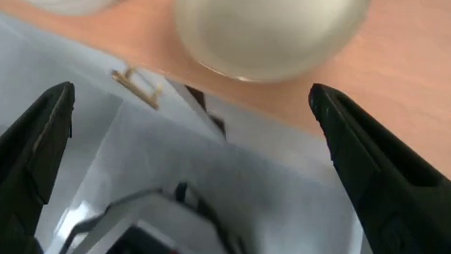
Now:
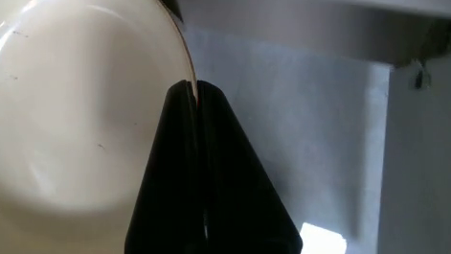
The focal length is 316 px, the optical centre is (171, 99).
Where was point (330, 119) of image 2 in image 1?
[329, 217]
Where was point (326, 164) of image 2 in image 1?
[323, 253]
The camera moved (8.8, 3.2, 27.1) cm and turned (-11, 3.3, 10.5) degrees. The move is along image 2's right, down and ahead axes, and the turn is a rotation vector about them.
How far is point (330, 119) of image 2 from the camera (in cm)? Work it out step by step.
In image 1: (329, 217)
Lens distortion: small
With the camera's turn undone = (329, 217) rotated by (11, -3.3, -10.5) degrees = (313, 123)
Shift in x = 313 - 330 = -17 px
Pixels from centre = 313 - 171 = 142 px
Depth = (focal length · move right - pixels from centre · move ahead) / shift = (316 · 8.8 - 142 · 27.1) / (-17) = (2780.8 - 3848.2) / (-17) = -1067.4 / (-17) = 62.8 cm
